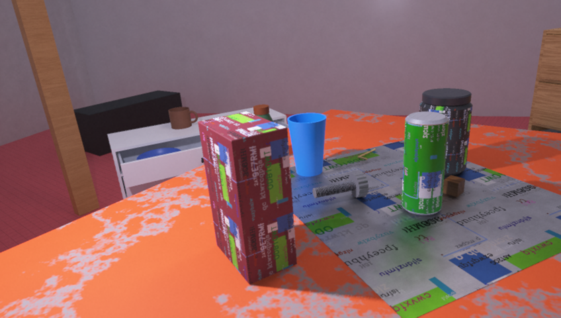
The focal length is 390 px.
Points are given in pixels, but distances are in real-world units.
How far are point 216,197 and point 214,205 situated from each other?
2.2cm

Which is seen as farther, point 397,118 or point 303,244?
point 397,118

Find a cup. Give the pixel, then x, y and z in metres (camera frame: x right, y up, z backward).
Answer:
(307,142), at (0.046, 0.027, -0.652)

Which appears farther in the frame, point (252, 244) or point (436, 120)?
point (436, 120)

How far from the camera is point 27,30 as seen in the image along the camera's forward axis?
1764 mm

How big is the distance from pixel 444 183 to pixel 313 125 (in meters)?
0.221

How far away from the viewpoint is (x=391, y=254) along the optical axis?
17.81 inches

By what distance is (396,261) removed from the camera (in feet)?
1.440

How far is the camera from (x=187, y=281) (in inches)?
17.07

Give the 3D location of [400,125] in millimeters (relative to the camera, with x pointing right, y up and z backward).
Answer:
(288, 80, -925)

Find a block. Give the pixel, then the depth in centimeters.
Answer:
(454, 185), 56.8 centimeters

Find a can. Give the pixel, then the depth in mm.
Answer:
[424,162], 497 mm

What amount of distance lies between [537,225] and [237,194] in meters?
0.382

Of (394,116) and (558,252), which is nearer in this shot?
(558,252)

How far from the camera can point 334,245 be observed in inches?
18.80

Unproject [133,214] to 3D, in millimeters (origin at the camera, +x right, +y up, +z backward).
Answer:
(-227, -85, -597)

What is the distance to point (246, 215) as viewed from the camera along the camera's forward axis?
393mm

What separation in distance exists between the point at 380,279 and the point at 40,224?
2154 mm

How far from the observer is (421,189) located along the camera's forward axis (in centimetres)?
51.1

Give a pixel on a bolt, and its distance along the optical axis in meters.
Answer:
(352, 185), 0.582 meters

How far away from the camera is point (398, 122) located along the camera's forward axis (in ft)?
3.124
